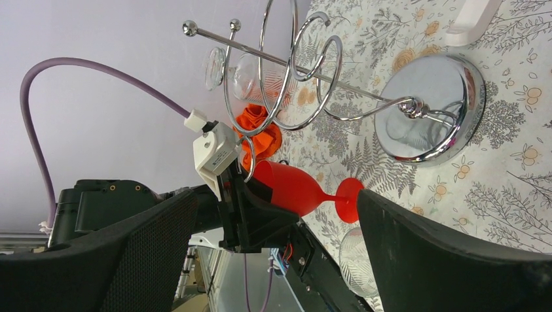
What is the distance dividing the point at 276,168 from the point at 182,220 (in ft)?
0.936

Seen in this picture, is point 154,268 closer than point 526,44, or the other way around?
point 154,268

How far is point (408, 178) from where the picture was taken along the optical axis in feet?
1.243

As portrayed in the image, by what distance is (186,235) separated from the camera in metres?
0.131

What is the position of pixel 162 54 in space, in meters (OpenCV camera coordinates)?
(-0.271, -0.242, 0.676)

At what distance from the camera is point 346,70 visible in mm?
536

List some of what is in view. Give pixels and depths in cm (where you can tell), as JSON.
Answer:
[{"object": "clear glass", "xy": [355, 260]}, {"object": "table", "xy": [522, 168], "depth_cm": 26.8}]

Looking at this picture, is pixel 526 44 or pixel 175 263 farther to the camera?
pixel 526 44

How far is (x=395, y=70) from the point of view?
0.430 m

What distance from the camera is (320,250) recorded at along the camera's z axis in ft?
1.695

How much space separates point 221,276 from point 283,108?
0.606m

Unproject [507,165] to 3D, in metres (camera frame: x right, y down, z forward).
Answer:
(0.233, 0.009, 0.280)

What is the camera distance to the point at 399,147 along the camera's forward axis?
0.374 metres

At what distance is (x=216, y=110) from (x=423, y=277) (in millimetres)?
738

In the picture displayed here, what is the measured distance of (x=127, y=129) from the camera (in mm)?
713

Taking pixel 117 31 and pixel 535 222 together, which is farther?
pixel 117 31

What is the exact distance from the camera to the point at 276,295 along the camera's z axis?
62.4cm
